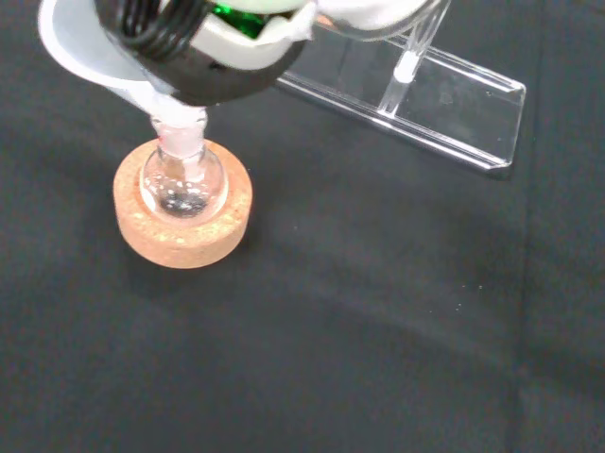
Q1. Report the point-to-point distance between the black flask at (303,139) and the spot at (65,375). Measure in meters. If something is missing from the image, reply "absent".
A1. absent

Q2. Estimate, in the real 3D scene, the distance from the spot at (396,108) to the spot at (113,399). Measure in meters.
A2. The spot at (113,399) lies at a distance from the spot at (396,108) of about 0.288 m.

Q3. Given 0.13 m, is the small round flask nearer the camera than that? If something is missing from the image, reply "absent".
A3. no

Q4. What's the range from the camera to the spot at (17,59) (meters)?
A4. The camera sees the spot at (17,59) at a depth of 0.393 m.

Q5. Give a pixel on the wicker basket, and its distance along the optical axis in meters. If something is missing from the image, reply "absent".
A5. absent

